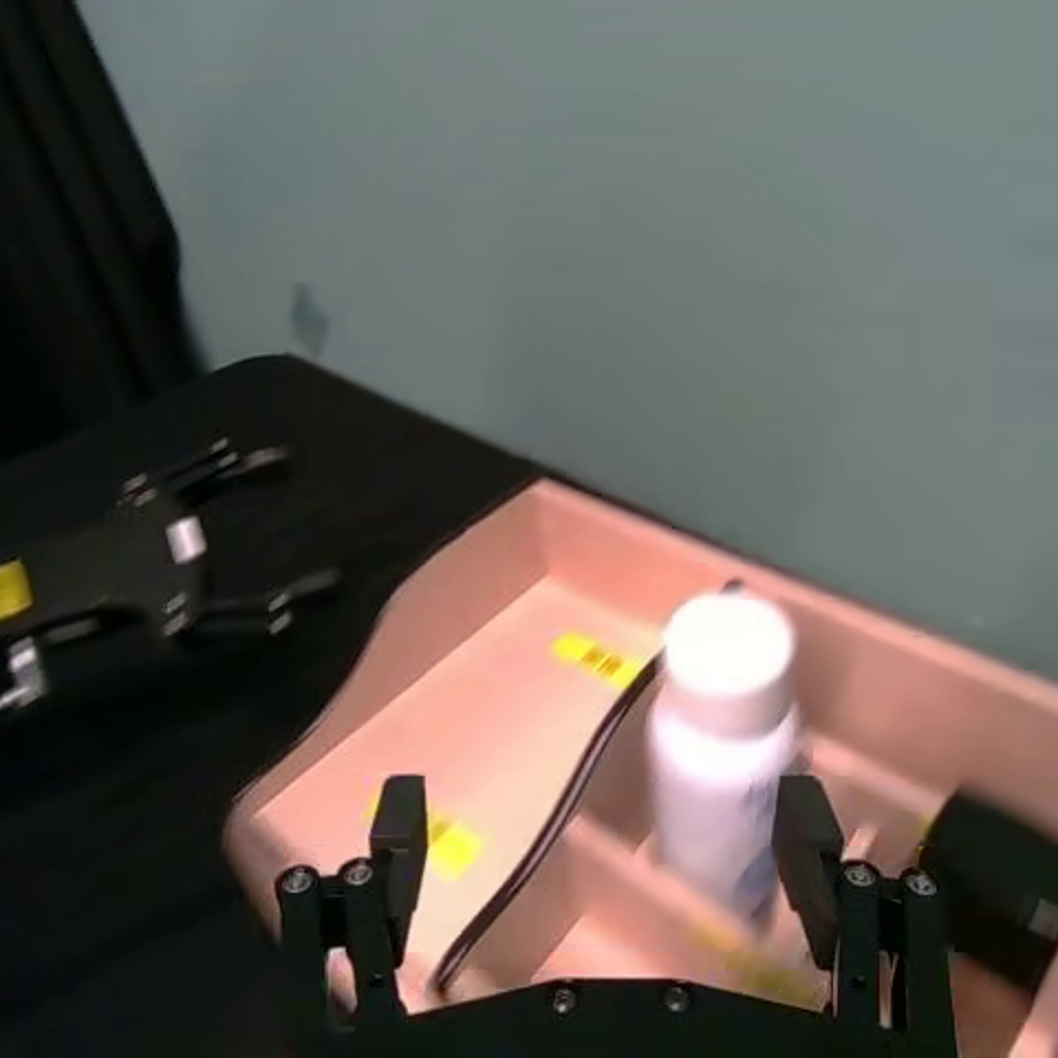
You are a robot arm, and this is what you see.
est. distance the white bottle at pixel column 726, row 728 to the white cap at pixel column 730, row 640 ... 2.4 cm
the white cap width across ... 3.3 cm
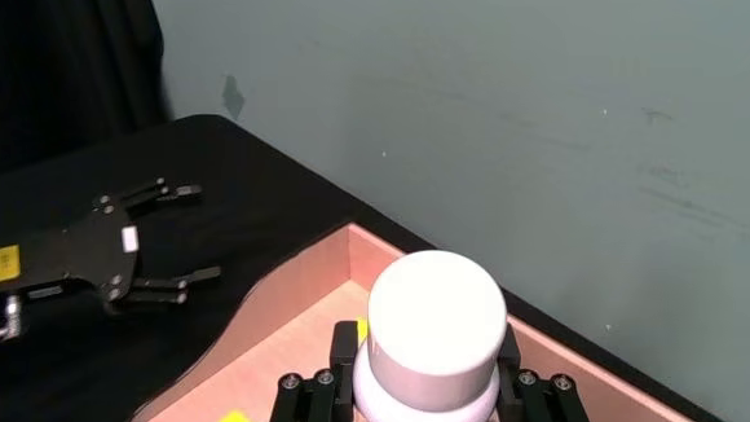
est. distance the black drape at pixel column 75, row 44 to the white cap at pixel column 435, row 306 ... 95.6 cm
